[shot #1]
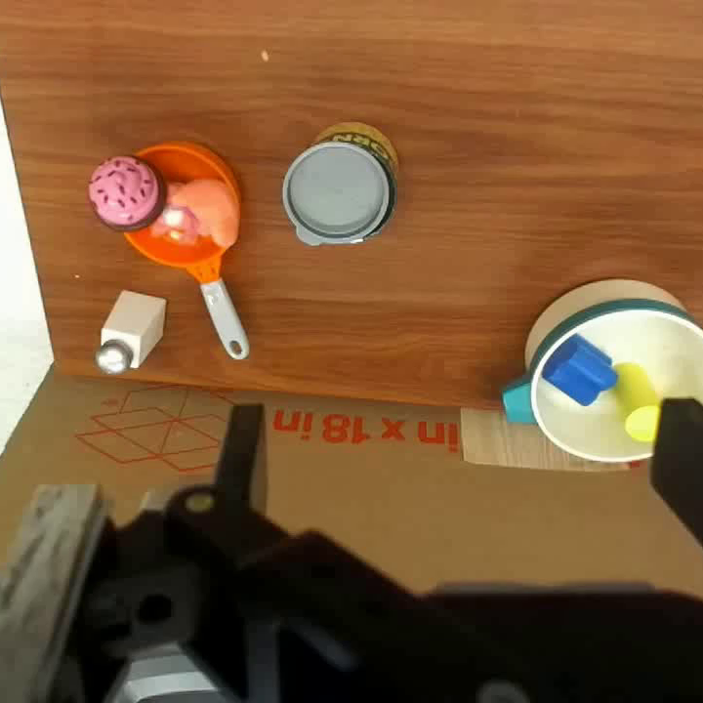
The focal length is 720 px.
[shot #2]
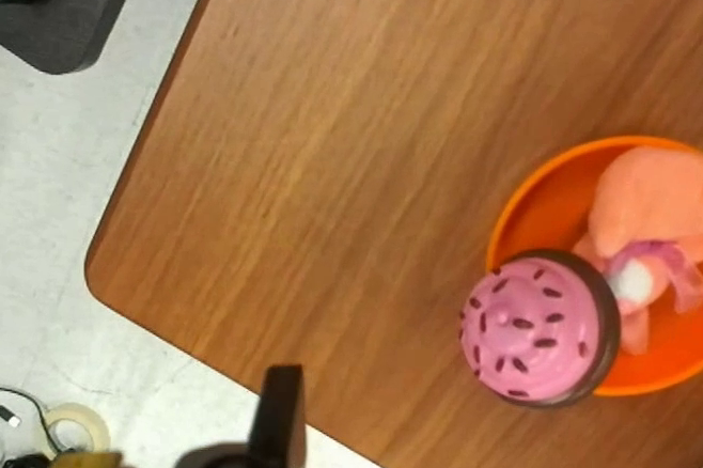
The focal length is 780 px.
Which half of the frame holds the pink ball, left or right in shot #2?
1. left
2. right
2.
